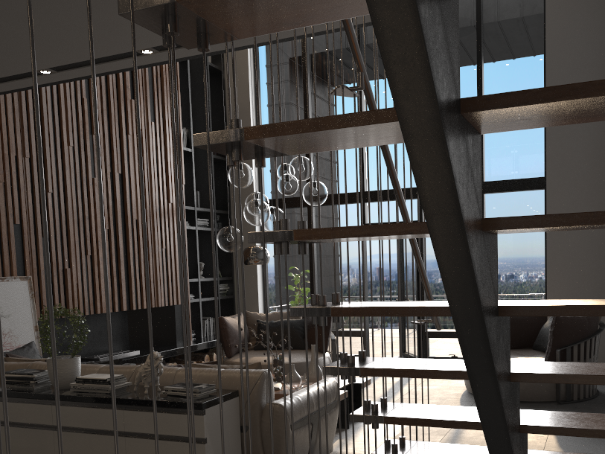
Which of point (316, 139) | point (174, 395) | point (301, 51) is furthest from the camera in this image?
point (301, 51)

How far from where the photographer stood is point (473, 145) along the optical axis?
1.45 m

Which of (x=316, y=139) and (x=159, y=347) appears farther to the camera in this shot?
(x=159, y=347)

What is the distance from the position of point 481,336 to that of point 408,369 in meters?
0.54

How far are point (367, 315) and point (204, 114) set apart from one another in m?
8.59

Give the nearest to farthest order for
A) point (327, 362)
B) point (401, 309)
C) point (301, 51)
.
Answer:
point (401, 309) < point (327, 362) < point (301, 51)

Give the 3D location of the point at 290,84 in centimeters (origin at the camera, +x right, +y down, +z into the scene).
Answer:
(-17, -214, 1037)

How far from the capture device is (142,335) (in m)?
8.50

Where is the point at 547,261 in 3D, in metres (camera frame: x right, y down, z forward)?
(3.18, 0.45, 8.40)

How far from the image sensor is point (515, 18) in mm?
9009

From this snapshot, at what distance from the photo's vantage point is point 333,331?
9791 mm

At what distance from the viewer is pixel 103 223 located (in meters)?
1.16

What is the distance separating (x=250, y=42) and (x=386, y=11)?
2.69 meters

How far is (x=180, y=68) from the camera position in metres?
9.69

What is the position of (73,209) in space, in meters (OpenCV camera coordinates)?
(-2.45, -0.17, 7.15)

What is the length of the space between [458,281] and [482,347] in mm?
258

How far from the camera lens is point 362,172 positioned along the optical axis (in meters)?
9.70

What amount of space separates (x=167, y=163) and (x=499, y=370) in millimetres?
7450

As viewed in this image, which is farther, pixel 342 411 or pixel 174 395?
pixel 342 411

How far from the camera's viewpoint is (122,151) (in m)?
7.96

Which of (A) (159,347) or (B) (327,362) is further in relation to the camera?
(A) (159,347)

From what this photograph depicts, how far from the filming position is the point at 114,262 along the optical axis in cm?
764

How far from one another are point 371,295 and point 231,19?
50.8 inches
